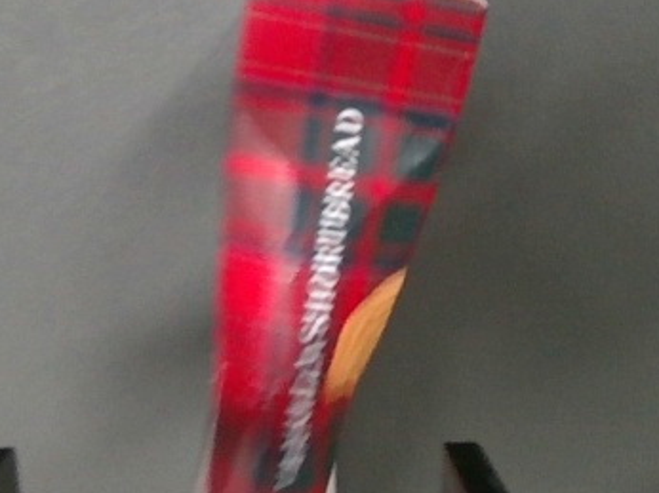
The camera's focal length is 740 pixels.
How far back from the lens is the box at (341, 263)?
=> I'd say 13.5 centimeters.
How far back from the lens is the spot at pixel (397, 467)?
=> I'd say 26.7 centimeters.
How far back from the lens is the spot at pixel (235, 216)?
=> I'd say 13.9 centimeters.
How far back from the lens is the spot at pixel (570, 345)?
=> I'd say 26.0 centimeters.
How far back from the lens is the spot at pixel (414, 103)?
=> I'd say 12.9 centimeters.
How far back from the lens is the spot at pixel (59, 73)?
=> I'd say 21.3 centimeters.
